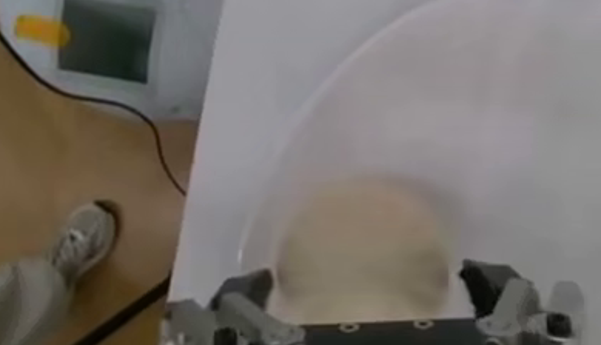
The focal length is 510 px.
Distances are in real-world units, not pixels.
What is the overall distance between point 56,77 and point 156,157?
0.842 ft

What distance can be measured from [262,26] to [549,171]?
0.535 ft

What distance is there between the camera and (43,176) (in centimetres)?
110.5

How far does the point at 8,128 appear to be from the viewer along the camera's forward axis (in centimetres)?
112.5

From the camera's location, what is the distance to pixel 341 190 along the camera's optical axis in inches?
9.67

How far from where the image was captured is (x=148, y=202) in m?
1.057

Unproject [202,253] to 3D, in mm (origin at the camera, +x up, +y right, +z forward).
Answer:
(-42, -50, 273)

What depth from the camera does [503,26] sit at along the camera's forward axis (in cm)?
23.2

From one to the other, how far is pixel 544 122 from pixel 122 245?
0.971 meters

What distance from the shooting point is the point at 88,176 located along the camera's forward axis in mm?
1084

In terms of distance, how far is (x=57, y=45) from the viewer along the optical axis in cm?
85.3

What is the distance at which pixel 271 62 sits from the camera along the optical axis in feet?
0.884

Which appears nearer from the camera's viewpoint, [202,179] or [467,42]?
[467,42]

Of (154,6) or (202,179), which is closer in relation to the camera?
(202,179)

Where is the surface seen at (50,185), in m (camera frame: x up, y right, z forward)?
(-0.026, -0.516, 1.102)

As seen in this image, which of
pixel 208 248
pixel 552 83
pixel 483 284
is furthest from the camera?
pixel 208 248

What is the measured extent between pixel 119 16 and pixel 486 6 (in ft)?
2.399

